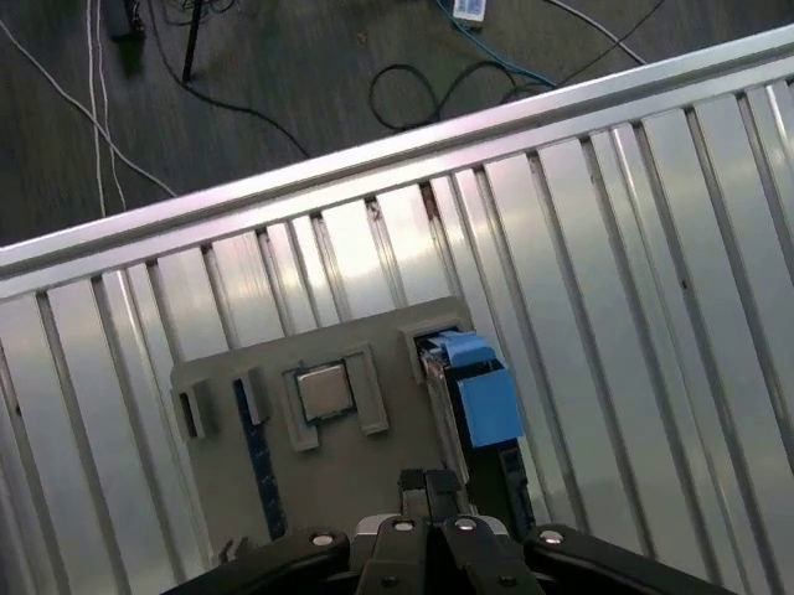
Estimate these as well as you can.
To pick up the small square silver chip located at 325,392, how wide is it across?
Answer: The small square silver chip located at 325,392: about 3.2 cm.
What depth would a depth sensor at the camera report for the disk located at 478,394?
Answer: 18.6 cm from the camera.
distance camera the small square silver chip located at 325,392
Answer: Around 32.5 cm.
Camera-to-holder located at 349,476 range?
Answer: The depth is 33.2 cm.
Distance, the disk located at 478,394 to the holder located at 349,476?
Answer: Close to 17.9 cm.
